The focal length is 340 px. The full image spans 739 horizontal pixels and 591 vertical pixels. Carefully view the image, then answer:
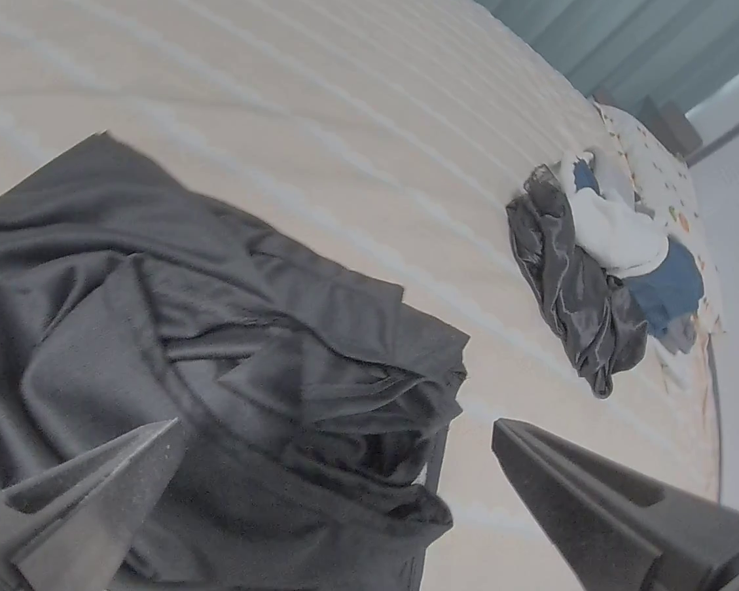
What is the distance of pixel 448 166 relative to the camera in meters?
0.345

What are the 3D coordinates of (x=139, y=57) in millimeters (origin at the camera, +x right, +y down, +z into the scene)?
(-188, -194, 201)

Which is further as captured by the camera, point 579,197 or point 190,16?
point 579,197

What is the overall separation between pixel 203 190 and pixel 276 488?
183 millimetres

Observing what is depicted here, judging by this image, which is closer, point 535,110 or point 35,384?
point 35,384

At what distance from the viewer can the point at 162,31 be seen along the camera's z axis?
0.724ft

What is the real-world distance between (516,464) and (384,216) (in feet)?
0.714

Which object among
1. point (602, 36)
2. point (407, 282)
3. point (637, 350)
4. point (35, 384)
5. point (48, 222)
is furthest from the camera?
point (602, 36)

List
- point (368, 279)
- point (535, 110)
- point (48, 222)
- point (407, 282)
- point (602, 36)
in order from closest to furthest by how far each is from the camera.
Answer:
point (48, 222) < point (368, 279) < point (407, 282) < point (535, 110) < point (602, 36)

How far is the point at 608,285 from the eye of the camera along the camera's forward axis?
0.351 meters

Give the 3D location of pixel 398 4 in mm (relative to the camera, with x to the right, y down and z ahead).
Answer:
(66, -522, 486)

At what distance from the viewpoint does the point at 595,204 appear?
35.5 centimetres

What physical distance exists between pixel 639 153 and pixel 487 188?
79.7 cm

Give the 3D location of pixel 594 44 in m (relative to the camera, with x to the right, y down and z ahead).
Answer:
(0.957, -0.991, 1.034)

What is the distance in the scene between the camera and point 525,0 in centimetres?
98.0

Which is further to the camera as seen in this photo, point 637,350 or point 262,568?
point 637,350

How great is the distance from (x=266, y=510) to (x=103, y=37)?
1.220 ft

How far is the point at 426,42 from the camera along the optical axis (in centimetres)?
46.0

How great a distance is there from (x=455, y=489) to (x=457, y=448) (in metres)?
0.030

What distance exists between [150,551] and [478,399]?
236 mm

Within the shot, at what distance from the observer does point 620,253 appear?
0.350 meters

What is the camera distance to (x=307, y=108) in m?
0.271

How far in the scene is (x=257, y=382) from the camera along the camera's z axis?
16.2cm
